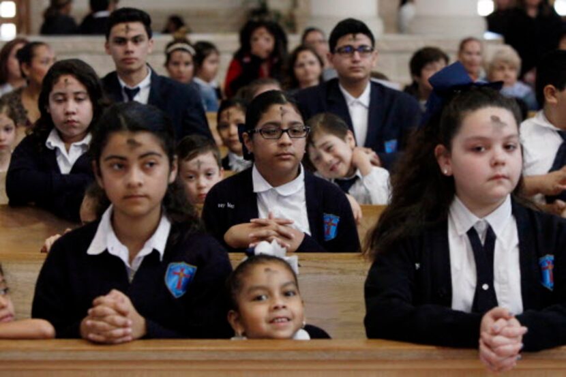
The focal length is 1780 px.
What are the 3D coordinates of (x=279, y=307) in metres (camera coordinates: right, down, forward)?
(-0.01, 0.40, 5.98)

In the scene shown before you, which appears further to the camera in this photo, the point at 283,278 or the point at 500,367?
the point at 283,278

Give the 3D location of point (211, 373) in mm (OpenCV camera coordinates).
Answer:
(-209, 542, 5226)

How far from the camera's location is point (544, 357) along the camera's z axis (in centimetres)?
530

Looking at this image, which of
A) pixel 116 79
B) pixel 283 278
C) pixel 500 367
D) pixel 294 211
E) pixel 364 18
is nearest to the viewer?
pixel 500 367

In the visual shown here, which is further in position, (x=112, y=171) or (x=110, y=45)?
(x=110, y=45)

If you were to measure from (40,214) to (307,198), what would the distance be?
6.50ft

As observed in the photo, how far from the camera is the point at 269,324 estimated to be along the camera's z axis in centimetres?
597

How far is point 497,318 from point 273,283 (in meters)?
1.05

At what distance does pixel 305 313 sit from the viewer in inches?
279

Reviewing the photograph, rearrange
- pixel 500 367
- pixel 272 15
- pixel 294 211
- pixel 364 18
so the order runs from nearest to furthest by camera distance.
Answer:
1. pixel 500 367
2. pixel 294 211
3. pixel 364 18
4. pixel 272 15

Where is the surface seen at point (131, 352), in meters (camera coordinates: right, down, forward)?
(-0.44, 0.48, 5.22)

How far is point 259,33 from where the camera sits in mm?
16077

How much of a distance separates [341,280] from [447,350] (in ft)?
6.19

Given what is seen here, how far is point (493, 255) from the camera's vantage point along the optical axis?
19.0 ft

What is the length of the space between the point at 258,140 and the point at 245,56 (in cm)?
857

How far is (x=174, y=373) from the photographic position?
5208 mm

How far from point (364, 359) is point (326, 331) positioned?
193 centimetres

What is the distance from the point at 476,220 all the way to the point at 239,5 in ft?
68.9

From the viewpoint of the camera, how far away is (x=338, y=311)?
23.5ft

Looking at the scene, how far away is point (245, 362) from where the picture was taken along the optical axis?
5.22 m

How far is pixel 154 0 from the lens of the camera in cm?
2648

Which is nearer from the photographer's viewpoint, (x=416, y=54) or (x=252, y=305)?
(x=252, y=305)
